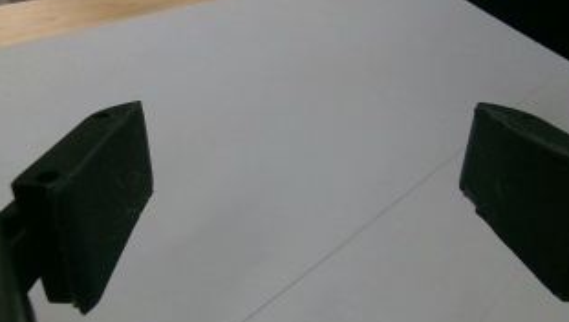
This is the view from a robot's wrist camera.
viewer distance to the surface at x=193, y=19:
16.1in
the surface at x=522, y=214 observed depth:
3.3in
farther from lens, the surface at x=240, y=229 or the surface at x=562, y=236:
the surface at x=240, y=229
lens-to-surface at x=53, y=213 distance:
2.6in
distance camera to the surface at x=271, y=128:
12.8in
